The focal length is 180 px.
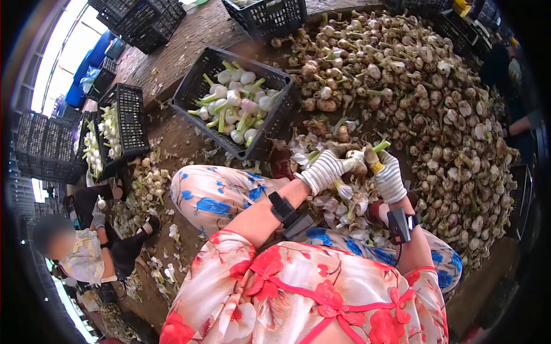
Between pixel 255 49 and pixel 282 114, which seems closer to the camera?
pixel 282 114

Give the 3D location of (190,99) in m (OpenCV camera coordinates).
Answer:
(-0.379, -0.282, 0.658)

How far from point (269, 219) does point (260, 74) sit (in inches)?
19.82

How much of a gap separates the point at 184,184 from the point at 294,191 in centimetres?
22.1

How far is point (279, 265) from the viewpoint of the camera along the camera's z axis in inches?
8.02

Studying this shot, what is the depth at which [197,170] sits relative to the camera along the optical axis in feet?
1.138

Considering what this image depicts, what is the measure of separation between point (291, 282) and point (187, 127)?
2.818ft

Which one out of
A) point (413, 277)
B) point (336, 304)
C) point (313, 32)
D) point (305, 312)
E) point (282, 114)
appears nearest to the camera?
point (305, 312)

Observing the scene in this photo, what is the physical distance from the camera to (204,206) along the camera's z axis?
33.3cm

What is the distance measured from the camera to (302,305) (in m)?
0.143

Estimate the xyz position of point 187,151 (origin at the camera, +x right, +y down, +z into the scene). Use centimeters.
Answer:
(-45.4, -6.8, 79.6)

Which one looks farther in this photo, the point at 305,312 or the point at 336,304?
the point at 336,304

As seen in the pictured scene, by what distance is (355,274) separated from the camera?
19.8cm

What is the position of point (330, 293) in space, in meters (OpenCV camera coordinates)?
(0.066, 0.163, 0.175)

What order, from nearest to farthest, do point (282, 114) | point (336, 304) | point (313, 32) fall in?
point (336, 304)
point (282, 114)
point (313, 32)

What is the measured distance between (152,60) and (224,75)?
825 mm

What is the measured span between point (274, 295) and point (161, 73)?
1.195 m

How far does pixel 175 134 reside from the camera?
820 millimetres

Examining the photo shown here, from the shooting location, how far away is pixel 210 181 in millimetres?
355

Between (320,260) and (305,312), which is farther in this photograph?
(320,260)

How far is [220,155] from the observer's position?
0.755 meters

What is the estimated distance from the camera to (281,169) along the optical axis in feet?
2.033

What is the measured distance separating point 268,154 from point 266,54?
0.506 m
